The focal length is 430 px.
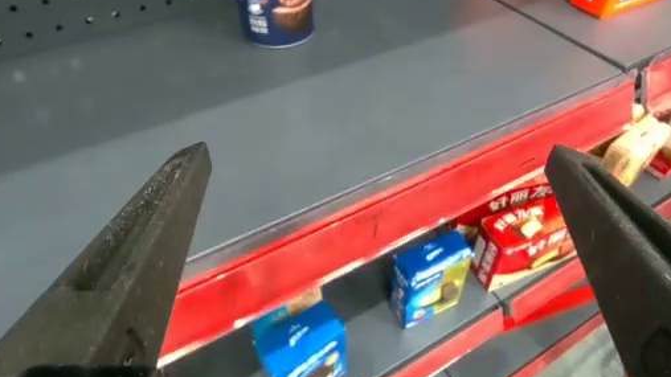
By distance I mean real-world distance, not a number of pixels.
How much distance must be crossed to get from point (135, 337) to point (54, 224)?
0.22 metres

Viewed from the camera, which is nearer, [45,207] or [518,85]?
[45,207]

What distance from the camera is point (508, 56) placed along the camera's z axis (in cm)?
37.1

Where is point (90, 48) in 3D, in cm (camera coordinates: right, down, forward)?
(-22.3, -12.8, 39.5)

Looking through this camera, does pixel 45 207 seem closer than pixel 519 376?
Yes

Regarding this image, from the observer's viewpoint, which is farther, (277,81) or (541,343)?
(541,343)

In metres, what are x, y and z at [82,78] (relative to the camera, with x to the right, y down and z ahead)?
(-0.210, -0.092, 0.362)

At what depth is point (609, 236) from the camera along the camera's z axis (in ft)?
0.31

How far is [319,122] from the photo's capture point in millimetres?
316

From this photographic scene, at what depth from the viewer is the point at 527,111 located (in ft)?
1.05

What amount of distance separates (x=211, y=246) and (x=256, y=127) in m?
0.10

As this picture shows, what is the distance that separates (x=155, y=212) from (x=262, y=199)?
16.9 centimetres

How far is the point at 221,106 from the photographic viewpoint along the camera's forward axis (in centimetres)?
33.1

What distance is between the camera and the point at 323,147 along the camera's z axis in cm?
29.9

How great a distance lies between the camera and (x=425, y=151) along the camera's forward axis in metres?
0.29

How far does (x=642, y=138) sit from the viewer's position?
67.2 centimetres

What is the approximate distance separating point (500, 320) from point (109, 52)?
61.5 centimetres

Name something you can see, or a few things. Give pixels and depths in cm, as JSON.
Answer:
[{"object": "grey shelf", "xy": [316, 85], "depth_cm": 34.8}]
